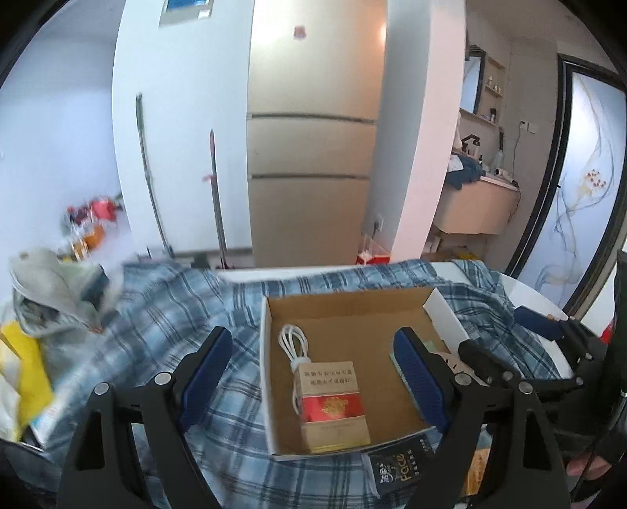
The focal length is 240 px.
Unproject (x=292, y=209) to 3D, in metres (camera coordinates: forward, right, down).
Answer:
(1.013, -0.090, -0.234)

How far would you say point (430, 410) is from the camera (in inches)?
2.67

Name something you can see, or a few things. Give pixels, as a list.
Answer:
- black packet (402, 466)

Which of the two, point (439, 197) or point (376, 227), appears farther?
point (376, 227)

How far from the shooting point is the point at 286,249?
1128mm

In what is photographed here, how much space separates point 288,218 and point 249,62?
2.241 ft

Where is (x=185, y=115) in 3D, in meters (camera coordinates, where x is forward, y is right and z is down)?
(1.048, -0.737, -0.856)

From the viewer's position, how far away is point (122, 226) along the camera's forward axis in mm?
1937

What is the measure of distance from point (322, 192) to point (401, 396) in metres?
0.890

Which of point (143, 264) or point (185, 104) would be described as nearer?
point (143, 264)

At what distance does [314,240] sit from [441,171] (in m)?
0.791

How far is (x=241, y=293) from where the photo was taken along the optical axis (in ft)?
1.087

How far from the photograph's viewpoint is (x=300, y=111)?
77.5 centimetres

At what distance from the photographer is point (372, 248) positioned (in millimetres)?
1472

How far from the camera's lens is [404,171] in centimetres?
114.4

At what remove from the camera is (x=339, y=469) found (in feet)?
0.527

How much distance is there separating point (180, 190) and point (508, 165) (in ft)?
8.120

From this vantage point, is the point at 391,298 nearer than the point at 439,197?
Yes
